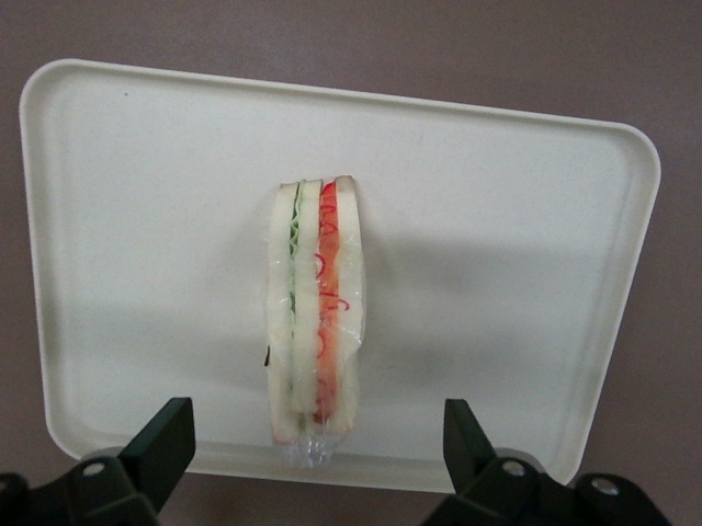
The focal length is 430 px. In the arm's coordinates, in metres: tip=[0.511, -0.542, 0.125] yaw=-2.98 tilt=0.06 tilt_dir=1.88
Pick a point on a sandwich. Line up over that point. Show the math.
Sandwich: at (315, 340)
Where the gripper would land: (327, 357)
Offset right in the picture ≈ -0.006 m
Offset up in the picture ≈ 0.009 m
Picture right, in the arm's axes = (cos(yaw), sin(yaw)) = (cos(-2.98), sin(-2.98)) = (-0.987, -0.161)
Picture up, in the arm's axes = (-sin(yaw), cos(yaw)) = (0.161, -0.987)
Move = offset right · picture right + offset up · picture up = -0.006 · (-0.987, -0.161) + 0.009 · (0.161, -0.987) = (0.007, -0.008) m
Goal = tip + move = (0.511, -0.542) + (0.007, -0.008) = (0.518, -0.550) m
Distance to move = √(0.007² + (-0.008)²) = 0.011 m
Lined up before moving (within 0.02 m)? 0.011 < 0.02, so yes
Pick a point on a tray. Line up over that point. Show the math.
Tray: at (142, 219)
Where the gripper would land: (327, 357)
Offset right in the picture ≈ -0.118 m
Offset up in the picture ≈ 0.060 m
Picture right, in the arm's axes = (cos(yaw), sin(yaw)) = (cos(-2.98), sin(-2.98)) = (-0.987, -0.161)
Picture up, in the arm's axes = (-sin(yaw), cos(yaw)) = (0.161, -0.987)
Move = offset right · picture right + offset up · picture up = -0.118 · (-0.987, -0.161) + 0.060 · (0.161, -0.987) = (0.126, -0.040) m
Goal = tip + move = (0.511, -0.542) + (0.126, -0.040) = (0.637, -0.582) m
Distance to move = √(0.126² + (-0.040)²) = 0.132 m
Lined up before moving (within 0.02 m)? 0.132 ≥ 0.02, so no
